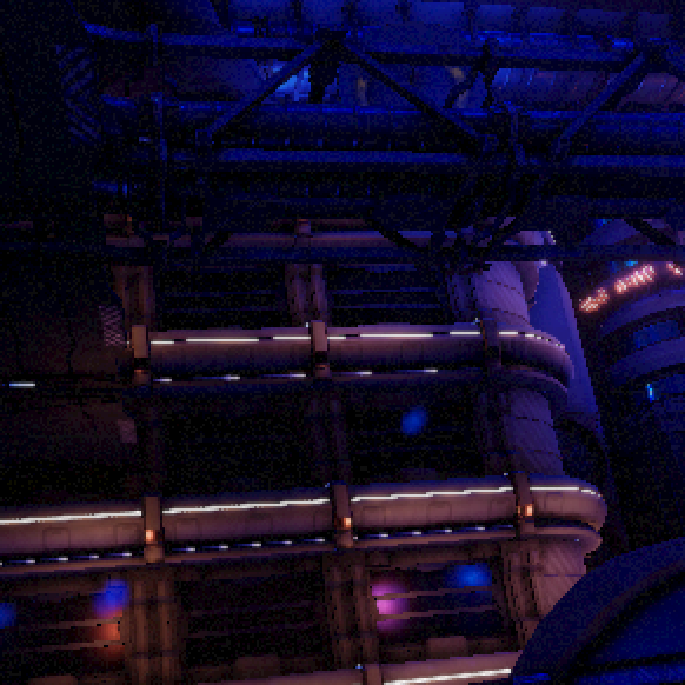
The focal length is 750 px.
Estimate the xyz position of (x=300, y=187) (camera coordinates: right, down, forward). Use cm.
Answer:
(-70, -223, 1220)

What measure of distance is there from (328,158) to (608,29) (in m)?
35.0

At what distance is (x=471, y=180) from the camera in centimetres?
1181

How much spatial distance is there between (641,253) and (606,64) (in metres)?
3.19

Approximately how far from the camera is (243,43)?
457 inches

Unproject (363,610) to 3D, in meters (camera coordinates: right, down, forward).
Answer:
(0.55, 6.98, 18.62)

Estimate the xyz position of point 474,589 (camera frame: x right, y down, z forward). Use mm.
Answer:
(3582, 6794, 19926)

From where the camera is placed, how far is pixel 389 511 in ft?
63.2

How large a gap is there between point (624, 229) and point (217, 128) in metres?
37.1

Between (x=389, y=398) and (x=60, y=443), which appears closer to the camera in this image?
(x=60, y=443)

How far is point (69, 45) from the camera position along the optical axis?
25.7ft

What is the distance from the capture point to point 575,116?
1223cm

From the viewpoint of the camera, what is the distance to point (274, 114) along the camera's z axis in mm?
11056

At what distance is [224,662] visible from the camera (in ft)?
57.5

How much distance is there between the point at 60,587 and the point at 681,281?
35.4 metres

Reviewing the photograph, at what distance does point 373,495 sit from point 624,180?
954cm

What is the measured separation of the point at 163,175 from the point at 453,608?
46.3 ft

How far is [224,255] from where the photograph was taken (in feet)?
40.9

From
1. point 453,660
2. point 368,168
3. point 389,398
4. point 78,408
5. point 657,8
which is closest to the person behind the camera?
point 368,168

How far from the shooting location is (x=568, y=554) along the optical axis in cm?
2128

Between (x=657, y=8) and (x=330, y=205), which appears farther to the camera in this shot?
(x=657, y=8)

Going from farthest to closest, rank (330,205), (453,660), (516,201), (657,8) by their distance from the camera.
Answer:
(657,8) → (453,660) → (516,201) → (330,205)

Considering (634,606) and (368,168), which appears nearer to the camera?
(634,606)
